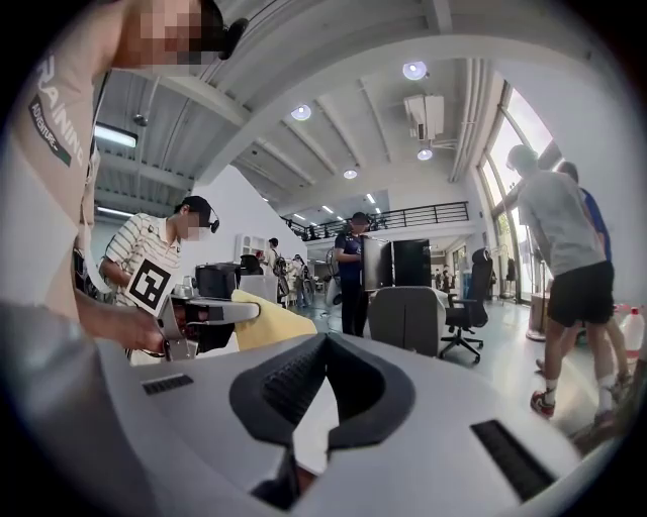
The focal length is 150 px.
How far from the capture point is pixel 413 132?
347.7 centimetres

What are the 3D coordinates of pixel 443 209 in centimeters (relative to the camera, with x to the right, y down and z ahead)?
(469.0, -198.9, 505.8)

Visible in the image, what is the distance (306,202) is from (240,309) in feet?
26.94

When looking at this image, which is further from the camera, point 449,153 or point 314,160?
point 314,160

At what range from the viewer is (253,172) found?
6445mm

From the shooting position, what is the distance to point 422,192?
17.956 ft

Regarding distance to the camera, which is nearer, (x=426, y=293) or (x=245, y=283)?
(x=426, y=293)

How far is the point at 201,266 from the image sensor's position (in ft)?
6.01

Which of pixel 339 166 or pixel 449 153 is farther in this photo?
pixel 339 166

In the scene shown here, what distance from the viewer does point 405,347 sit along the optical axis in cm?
73.3

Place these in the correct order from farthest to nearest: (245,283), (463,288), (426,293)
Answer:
(463,288) > (245,283) > (426,293)

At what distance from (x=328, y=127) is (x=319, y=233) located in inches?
191.58

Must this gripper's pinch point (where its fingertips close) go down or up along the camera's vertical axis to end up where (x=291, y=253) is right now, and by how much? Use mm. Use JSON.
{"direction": "up", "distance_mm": 224}

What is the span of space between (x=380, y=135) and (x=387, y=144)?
0.48 m

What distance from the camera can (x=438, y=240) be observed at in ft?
17.66

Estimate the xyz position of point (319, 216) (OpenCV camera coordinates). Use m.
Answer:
(-0.342, -2.237, 7.825)

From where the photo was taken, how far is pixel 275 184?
7.38 meters

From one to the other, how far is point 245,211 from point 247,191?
0.60 metres

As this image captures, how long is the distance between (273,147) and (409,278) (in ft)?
23.00

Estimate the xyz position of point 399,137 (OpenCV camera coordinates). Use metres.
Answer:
(2.818, -4.666, 4.577)

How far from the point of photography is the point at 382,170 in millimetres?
6223

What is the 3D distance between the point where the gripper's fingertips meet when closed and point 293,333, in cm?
15.4

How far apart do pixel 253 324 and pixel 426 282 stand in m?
1.47

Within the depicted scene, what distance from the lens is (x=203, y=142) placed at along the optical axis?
139.8 cm

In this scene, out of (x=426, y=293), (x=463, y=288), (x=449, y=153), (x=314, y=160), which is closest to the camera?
(x=426, y=293)

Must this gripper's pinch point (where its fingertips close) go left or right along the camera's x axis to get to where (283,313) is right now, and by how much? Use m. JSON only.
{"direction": "left", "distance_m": 0.066}

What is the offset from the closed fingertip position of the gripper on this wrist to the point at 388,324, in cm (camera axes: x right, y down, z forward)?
(35.8, 31.9, 67.6)
